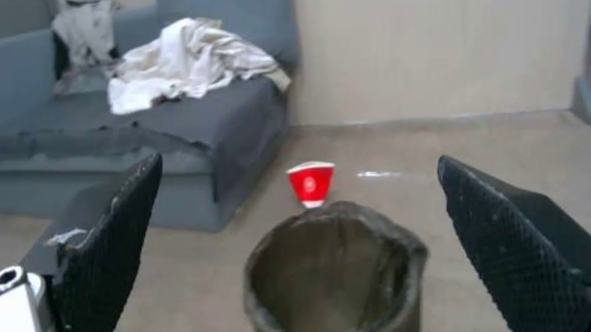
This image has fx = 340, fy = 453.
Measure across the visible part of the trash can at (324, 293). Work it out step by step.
True size: about 23.3 cm
Edges: (244, 293), (421, 295)
Apparent size = sqrt((421 - 244)^2 + (295 - 293)^2) = 177 px
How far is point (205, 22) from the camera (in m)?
1.36
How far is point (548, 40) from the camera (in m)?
1.26
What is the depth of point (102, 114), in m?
1.26
